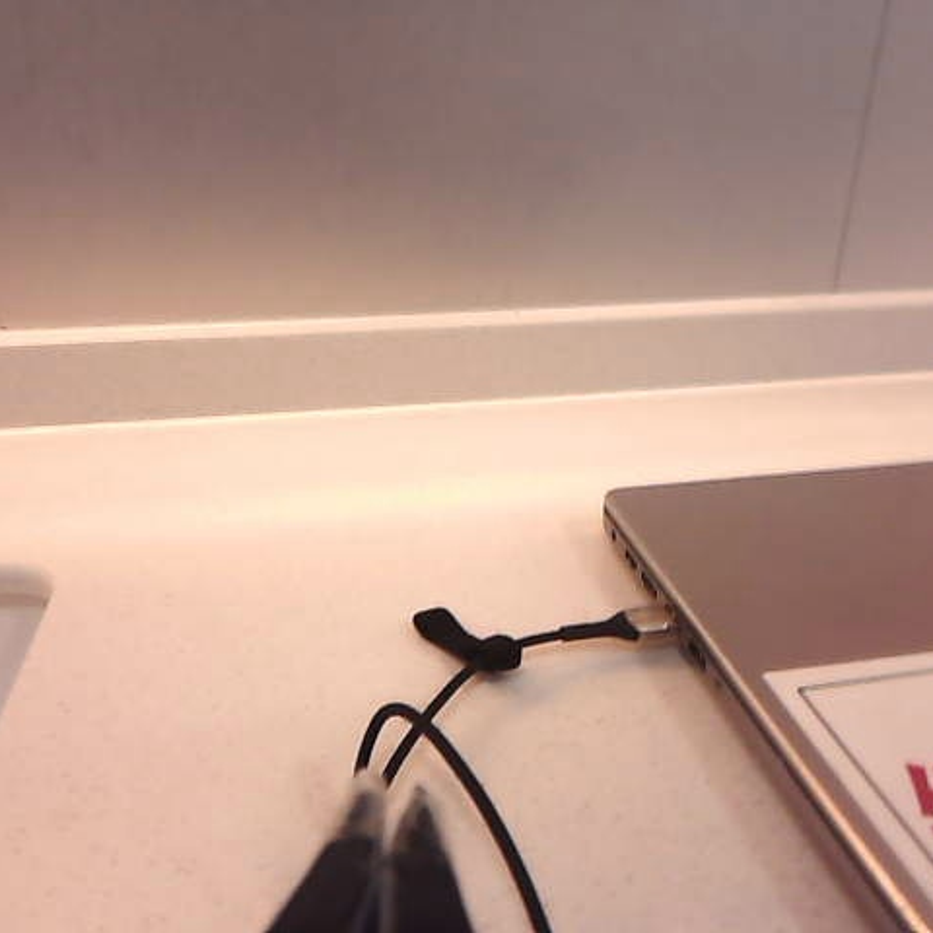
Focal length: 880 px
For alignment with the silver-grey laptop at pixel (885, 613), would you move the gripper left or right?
right
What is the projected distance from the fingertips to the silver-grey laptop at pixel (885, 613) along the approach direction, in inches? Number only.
7
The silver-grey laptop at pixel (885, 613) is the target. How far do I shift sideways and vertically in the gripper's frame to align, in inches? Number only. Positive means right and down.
[6, 4]
